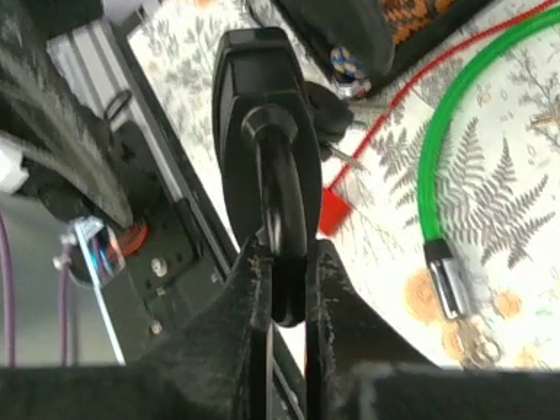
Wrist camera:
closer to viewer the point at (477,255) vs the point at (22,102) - the point at (22,102)
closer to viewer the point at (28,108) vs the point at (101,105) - the point at (28,108)
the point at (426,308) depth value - 45.5 cm
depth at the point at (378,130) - 52.1 cm
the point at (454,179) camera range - 47.4 cm
